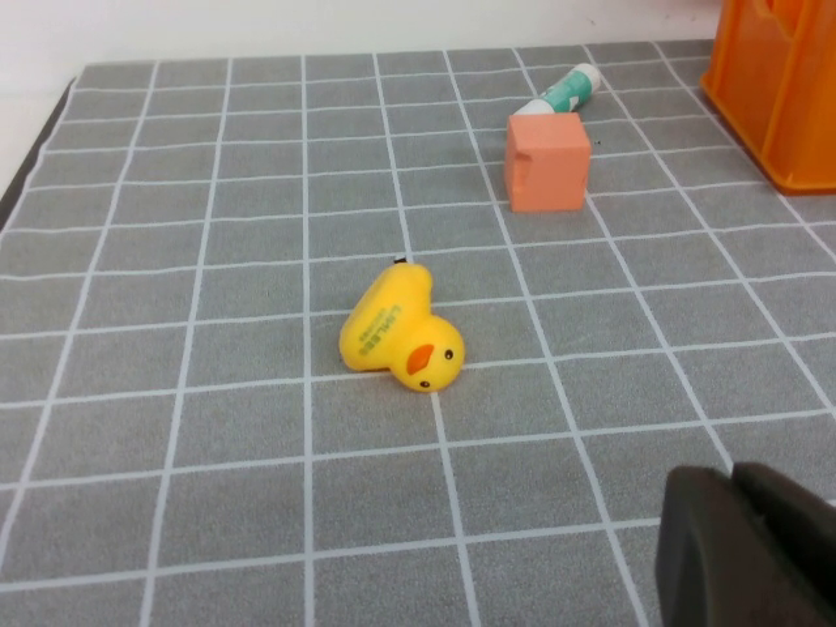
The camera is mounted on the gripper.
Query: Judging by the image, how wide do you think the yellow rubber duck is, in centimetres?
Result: 4.3
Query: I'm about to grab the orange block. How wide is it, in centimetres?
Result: 4.1
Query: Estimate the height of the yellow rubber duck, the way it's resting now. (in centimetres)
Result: 4.0
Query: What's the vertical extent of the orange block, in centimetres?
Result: 3.7
